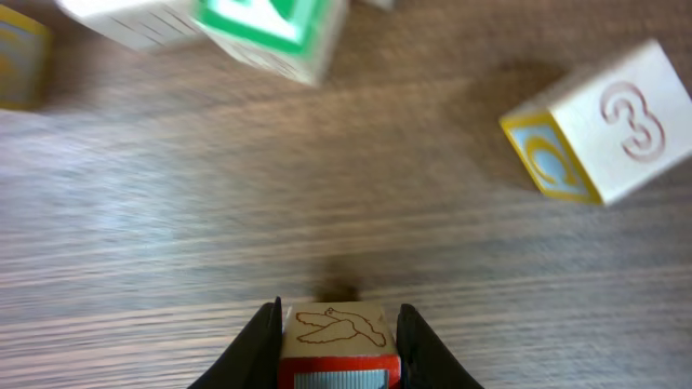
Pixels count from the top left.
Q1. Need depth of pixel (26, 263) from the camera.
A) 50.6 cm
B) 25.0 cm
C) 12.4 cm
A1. C) 12.4 cm

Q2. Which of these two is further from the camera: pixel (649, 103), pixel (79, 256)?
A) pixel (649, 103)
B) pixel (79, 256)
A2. B) pixel (79, 256)

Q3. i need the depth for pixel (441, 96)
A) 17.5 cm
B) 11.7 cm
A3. B) 11.7 cm

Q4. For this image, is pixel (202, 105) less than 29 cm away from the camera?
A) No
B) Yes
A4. B) Yes

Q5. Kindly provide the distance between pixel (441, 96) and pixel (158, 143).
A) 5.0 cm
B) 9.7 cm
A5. B) 9.7 cm

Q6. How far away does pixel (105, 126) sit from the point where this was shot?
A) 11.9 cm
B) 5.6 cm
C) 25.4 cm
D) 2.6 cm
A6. A) 11.9 cm

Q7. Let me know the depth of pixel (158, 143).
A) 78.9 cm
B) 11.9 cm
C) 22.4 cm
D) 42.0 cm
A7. B) 11.9 cm

